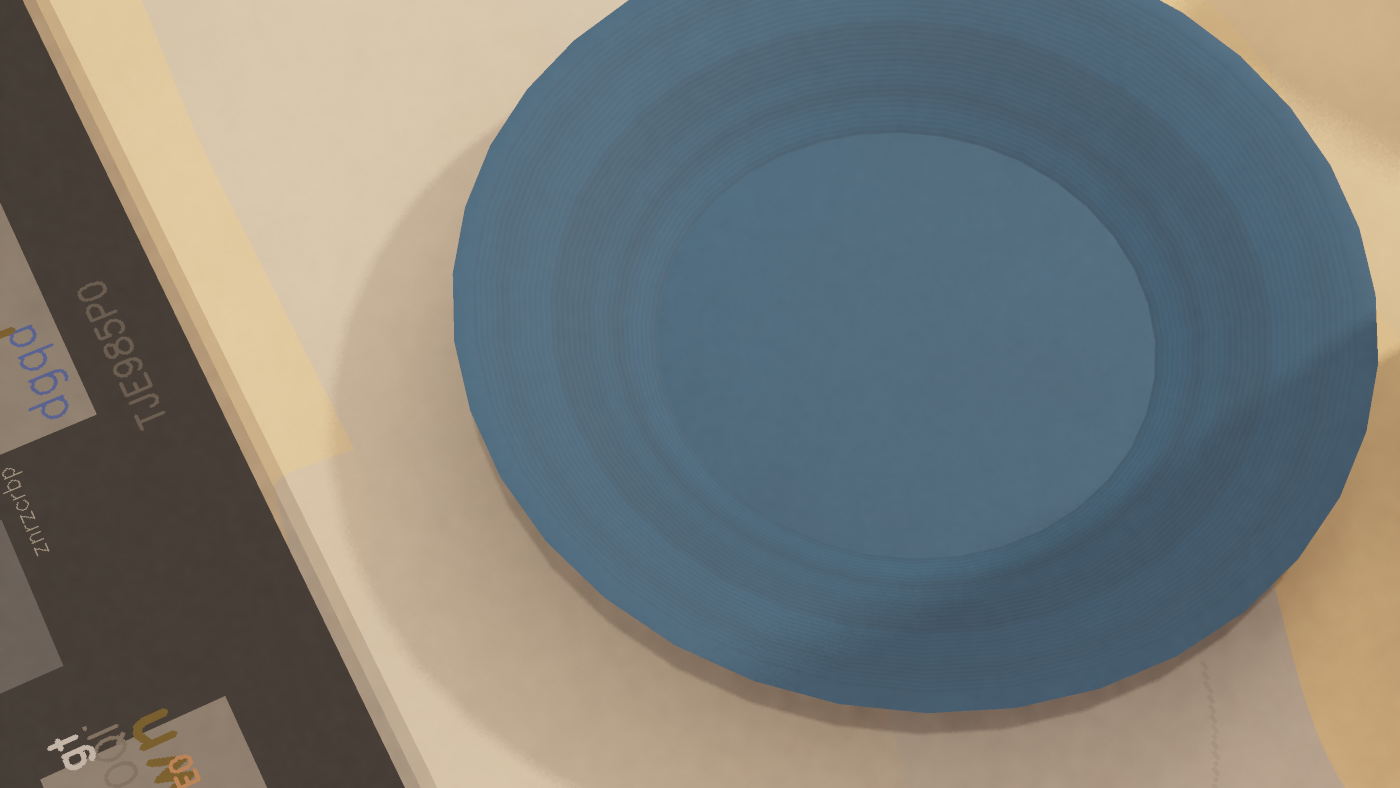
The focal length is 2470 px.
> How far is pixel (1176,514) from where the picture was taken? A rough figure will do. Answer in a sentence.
Pixel (1176,514) lies at roughly 37 centimeters from the camera.
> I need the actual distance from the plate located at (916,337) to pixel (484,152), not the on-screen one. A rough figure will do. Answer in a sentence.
The estimated distance from pixel (484,152) to the plate located at (916,337) is 8 centimeters.
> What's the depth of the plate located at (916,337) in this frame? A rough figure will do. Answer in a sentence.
The plate located at (916,337) lies at roughly 39 centimeters from the camera.
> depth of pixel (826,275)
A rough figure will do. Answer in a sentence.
Seen from the camera, pixel (826,275) lies at a depth of 40 centimeters.
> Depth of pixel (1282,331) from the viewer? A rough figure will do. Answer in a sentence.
Judging by eye, pixel (1282,331) is 38 centimeters from the camera.
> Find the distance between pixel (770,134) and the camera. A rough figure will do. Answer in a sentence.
In camera coordinates, pixel (770,134) has a depth of 41 centimeters.
